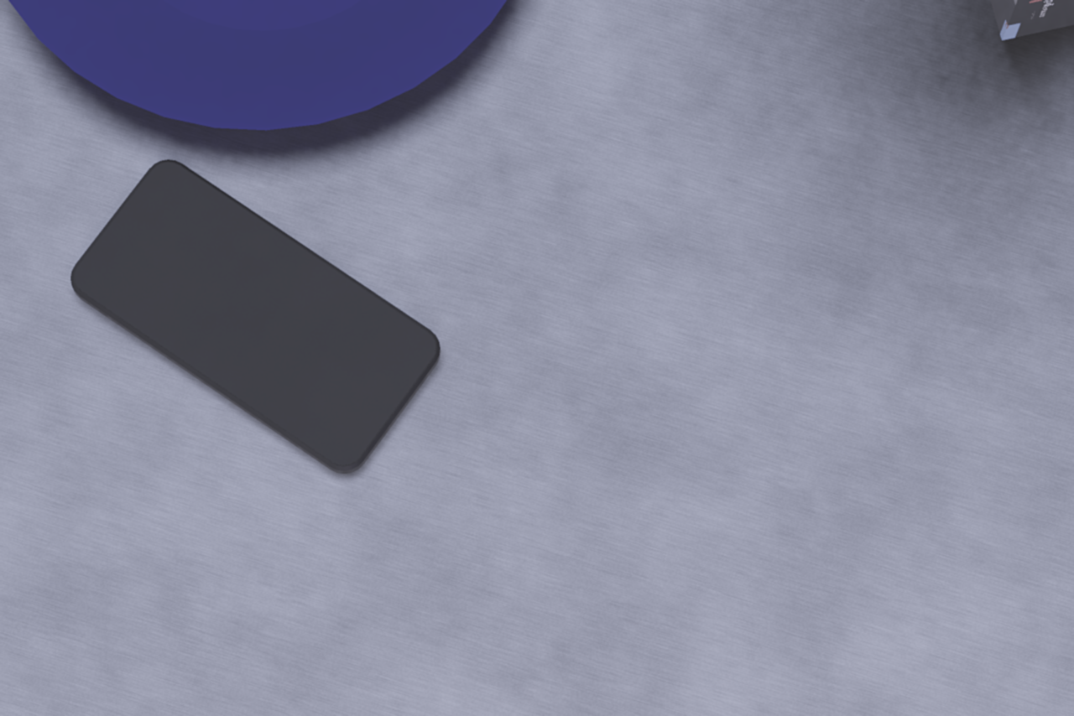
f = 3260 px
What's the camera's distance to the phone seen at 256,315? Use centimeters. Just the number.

140

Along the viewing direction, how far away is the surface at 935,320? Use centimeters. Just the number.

141

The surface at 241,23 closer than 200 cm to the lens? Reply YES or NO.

YES

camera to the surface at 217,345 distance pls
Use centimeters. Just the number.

140

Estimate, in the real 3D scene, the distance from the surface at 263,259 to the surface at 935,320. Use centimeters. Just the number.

29

